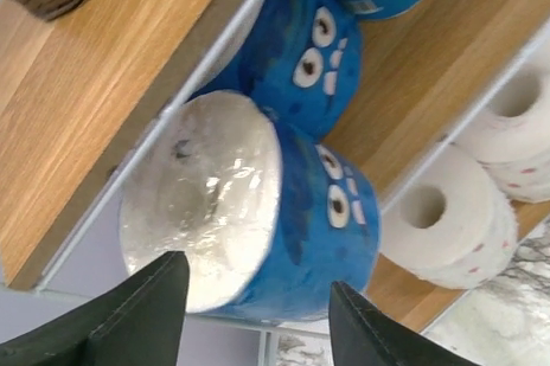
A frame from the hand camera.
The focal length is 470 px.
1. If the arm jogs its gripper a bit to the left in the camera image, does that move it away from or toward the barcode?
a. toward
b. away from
b. away from
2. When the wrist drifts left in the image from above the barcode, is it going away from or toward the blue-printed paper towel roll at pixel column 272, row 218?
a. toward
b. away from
a. toward
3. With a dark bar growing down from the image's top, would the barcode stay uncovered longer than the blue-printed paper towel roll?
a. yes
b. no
b. no
